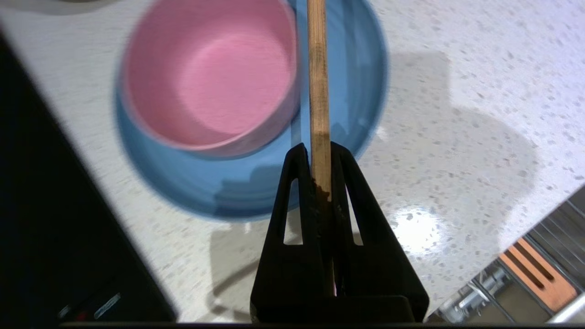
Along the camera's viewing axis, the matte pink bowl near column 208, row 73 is 232 mm out.
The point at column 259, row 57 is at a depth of 225 mm.
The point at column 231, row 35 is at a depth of 230 mm.
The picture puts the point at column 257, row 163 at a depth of 218 mm.
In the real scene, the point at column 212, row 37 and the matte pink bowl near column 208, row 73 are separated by 28 mm, point to point.
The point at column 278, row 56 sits 221 mm from the camera.
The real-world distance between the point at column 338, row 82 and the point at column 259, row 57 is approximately 63 mm.
